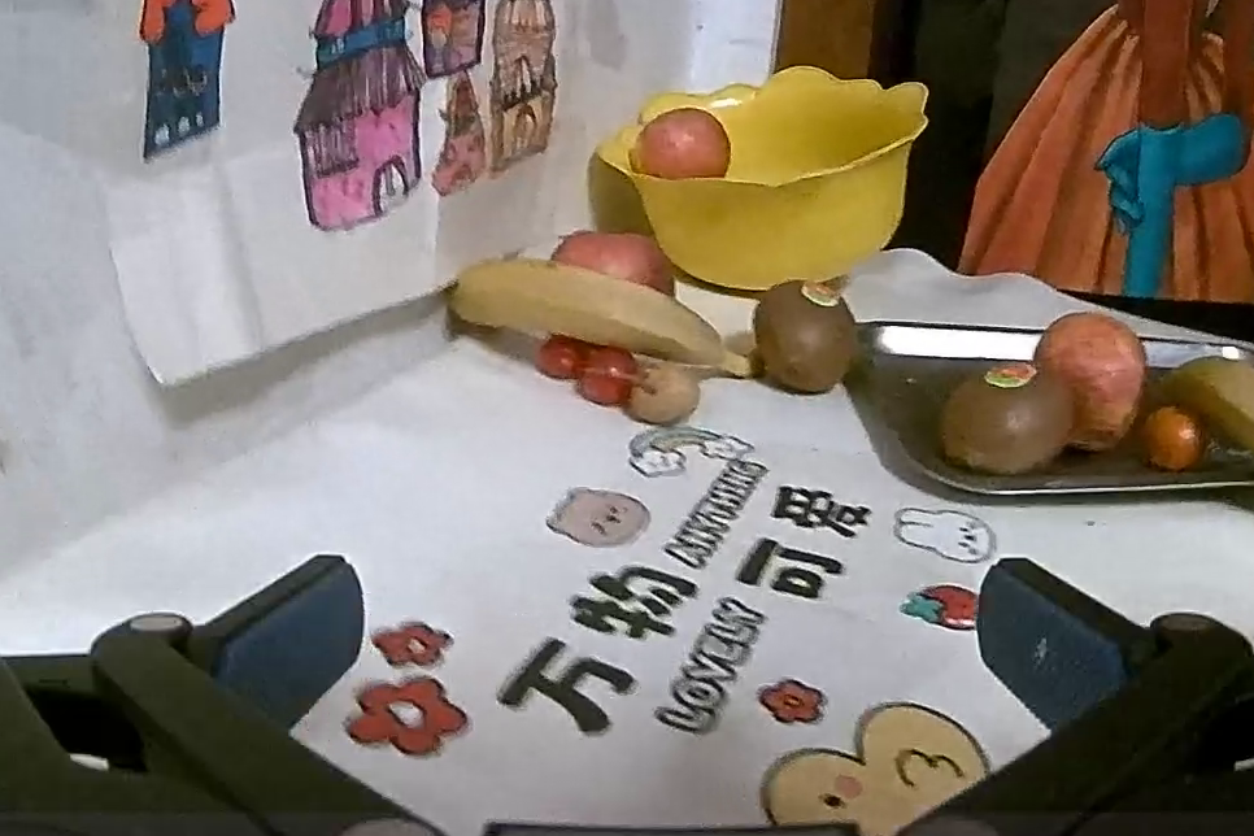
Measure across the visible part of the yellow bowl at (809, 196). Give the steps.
True span ≈ 16.9 cm
Edges: (645, 209), (908, 152)
Apparent span = √((908 − 645)² + (209 − 152)²) = 269 px
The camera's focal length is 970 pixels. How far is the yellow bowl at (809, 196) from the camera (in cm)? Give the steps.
Depth = focal length × true span / apparent span = 970 × 16.9 / 269 = 60.9 cm
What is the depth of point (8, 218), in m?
0.234
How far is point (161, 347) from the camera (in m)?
0.291
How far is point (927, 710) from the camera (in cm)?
25.8
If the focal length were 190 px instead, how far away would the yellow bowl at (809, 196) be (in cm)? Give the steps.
Depth = focal length × true span / apparent span = 190 × 16.9 / 269 = 11.9 cm
